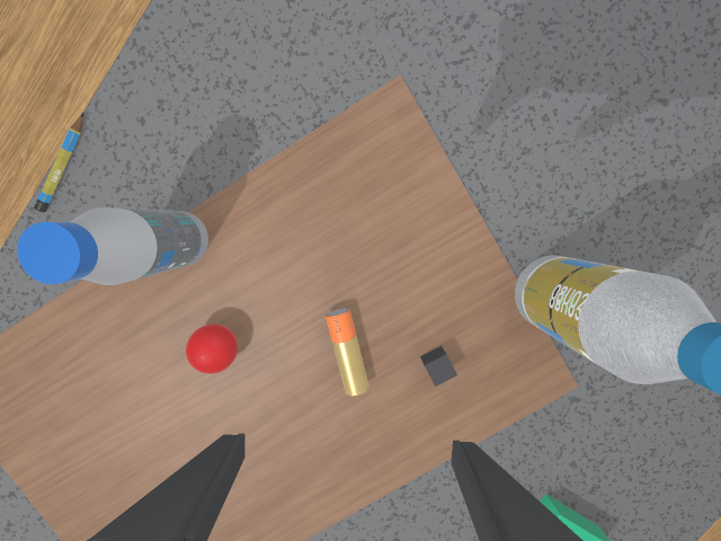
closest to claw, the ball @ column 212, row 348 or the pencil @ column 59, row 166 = the ball
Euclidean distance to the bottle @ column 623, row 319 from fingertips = 175 mm
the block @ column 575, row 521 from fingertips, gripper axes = 192 mm right, 203 mm down and 202 mm forward
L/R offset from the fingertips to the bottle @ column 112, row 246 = 130 mm left
